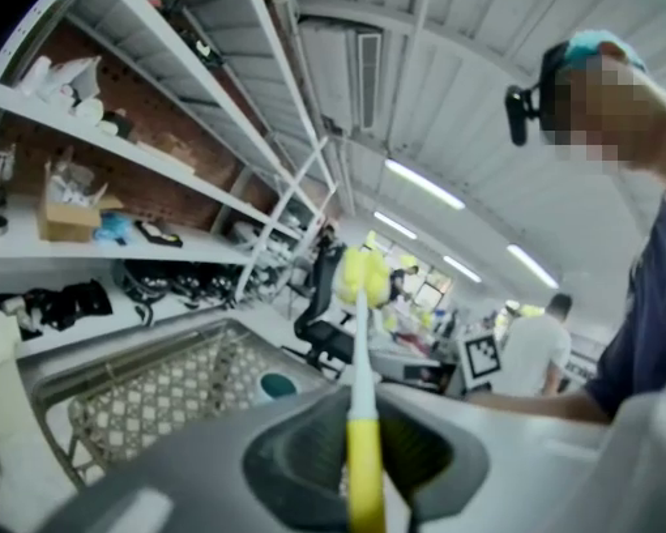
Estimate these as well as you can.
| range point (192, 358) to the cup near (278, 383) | 0.26 metres |
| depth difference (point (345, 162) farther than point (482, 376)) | 3.02 metres |
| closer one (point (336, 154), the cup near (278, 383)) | the cup near (278, 383) |
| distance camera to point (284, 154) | 2.37 metres |
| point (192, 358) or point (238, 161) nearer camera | point (192, 358) |
